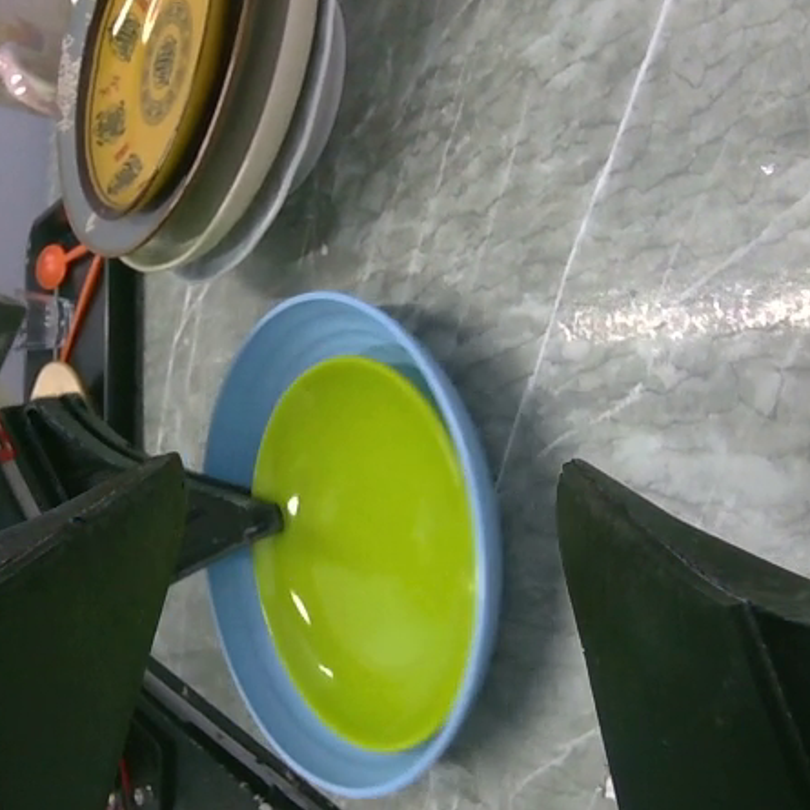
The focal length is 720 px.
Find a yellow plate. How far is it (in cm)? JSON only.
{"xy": [161, 22], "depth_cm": 32.3}
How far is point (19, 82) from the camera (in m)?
0.420
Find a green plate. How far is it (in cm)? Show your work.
Location: (366, 574)
Edge pixels: (356, 357), (371, 749)
Size in pixels = √((371 − 356)² + (749 − 357)²) = 392 px
Real size ≈ 15.4 cm
Depth = focal length × real size ÷ size in pixels = 720 × 15.4 ÷ 392 = 28.3 cm
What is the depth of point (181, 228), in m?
0.304
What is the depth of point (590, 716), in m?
0.221
